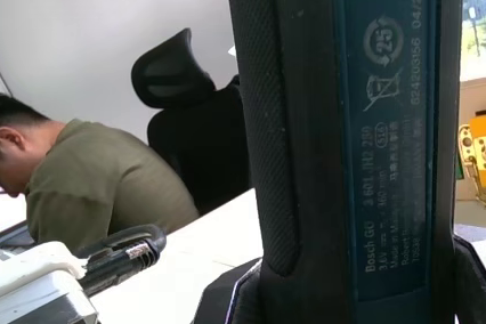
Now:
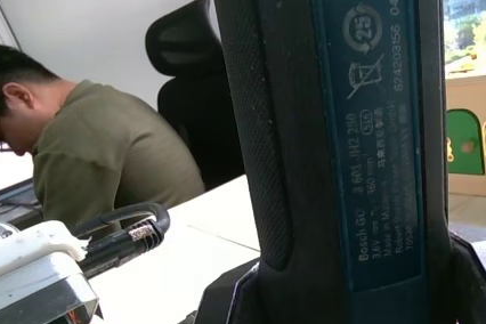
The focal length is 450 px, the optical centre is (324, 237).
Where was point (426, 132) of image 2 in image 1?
on the gripper
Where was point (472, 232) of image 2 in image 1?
on the gripper
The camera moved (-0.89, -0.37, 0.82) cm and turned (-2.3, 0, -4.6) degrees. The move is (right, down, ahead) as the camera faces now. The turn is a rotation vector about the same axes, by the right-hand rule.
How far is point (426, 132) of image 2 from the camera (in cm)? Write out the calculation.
Match in image 1: it moves with the camera, so can't triangulate
Depth ≈ 6.7 cm
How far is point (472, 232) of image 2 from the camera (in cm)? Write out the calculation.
Match in image 1: it moves with the camera, so can't triangulate
Depth ≈ 8.3 cm
